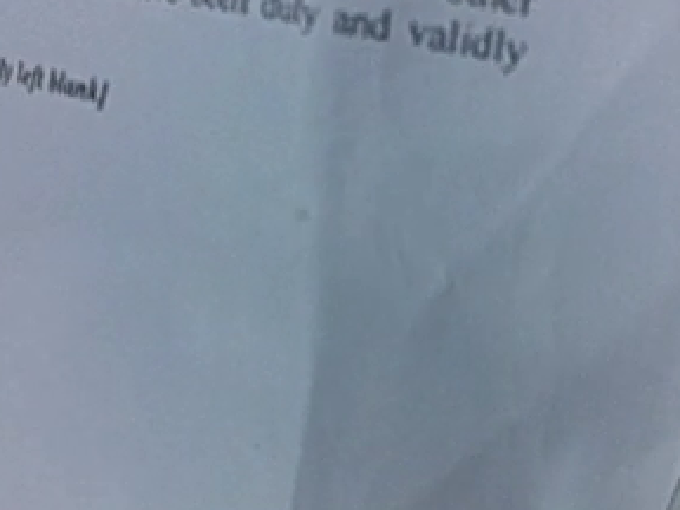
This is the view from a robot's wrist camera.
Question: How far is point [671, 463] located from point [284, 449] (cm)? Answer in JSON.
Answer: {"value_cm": 4.8}

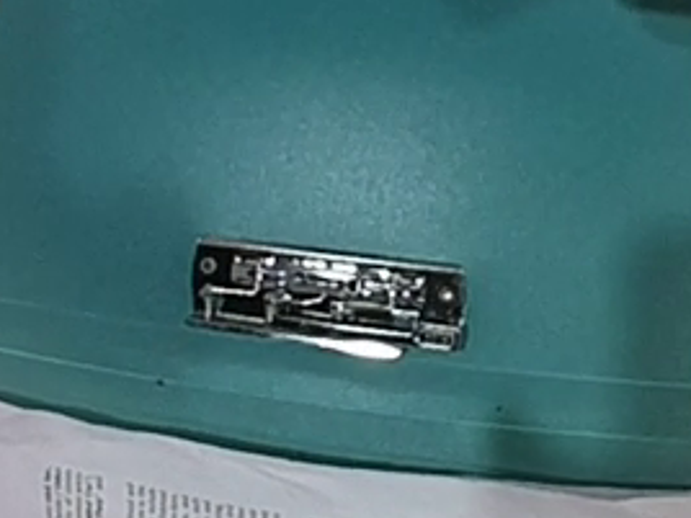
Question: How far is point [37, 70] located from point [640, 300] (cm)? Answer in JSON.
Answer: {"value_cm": 25.0}

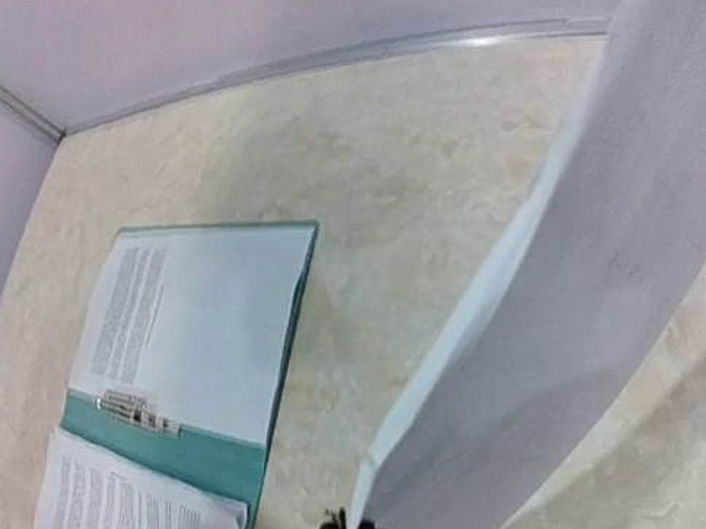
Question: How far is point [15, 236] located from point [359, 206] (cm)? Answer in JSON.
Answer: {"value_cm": 70.0}

